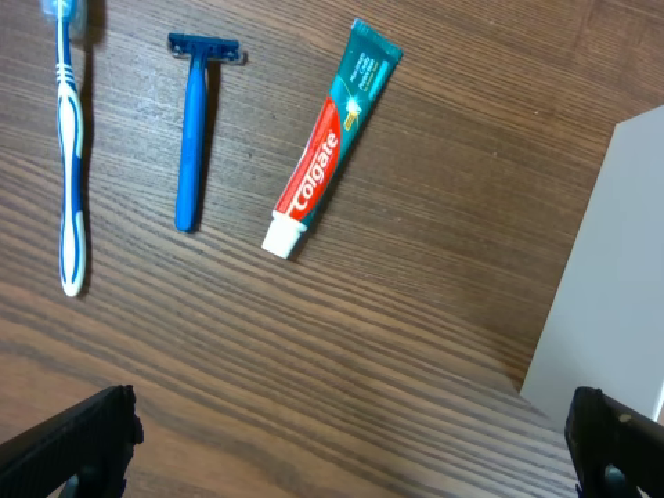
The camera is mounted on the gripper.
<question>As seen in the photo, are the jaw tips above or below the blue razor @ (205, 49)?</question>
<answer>In the photo, the jaw tips are below the blue razor @ (205, 49).</answer>
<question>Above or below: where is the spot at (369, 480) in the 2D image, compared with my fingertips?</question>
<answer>In the 2D image, the spot at (369, 480) is below the fingertips.</answer>
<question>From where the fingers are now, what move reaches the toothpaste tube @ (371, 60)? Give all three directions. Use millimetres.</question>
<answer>10 mm to the right, 57 mm up and 213 mm forward from the fingertips.</answer>
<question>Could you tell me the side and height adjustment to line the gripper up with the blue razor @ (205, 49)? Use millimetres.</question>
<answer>Adjust 85 mm to the left and 63 mm up.</answer>
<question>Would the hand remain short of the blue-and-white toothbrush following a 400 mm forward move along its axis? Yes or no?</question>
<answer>No.</answer>
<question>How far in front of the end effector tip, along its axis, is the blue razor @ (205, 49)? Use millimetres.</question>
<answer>Looks like 210 mm.</answer>
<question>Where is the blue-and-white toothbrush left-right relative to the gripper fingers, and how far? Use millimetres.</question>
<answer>It comes to 162 mm to the left.</answer>
